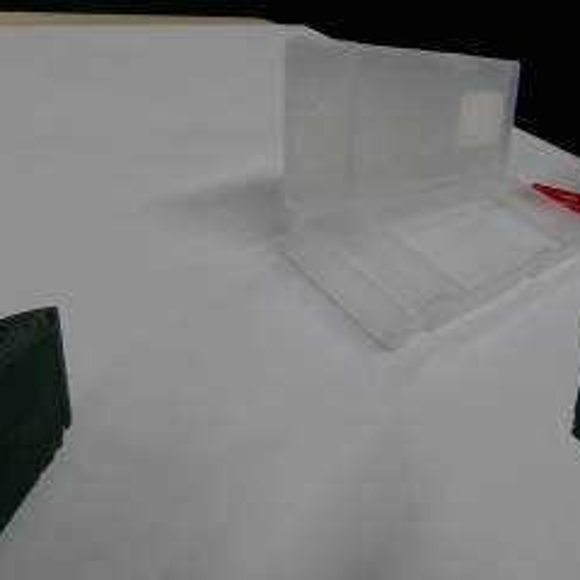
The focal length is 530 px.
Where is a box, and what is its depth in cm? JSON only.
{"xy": [424, 233], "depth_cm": 31.0}
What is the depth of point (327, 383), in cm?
19.4
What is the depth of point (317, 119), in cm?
25.0
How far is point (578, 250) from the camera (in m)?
0.339
